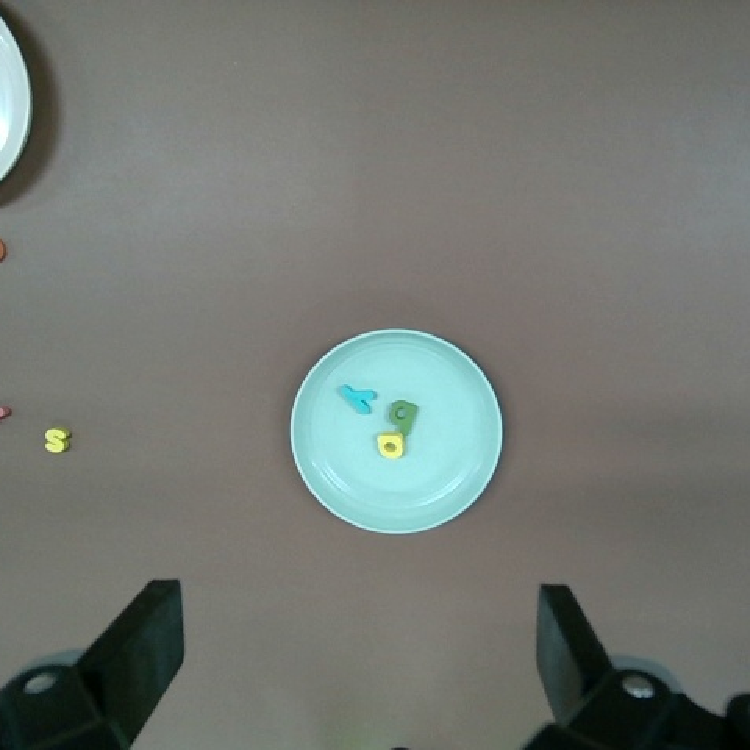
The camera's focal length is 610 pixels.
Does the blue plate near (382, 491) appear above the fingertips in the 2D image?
yes
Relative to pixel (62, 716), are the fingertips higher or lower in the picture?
higher
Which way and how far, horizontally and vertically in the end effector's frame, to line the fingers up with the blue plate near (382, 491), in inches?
left by 0.3 in / down by 4.0 in
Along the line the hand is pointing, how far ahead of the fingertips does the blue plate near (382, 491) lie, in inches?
16.7 in
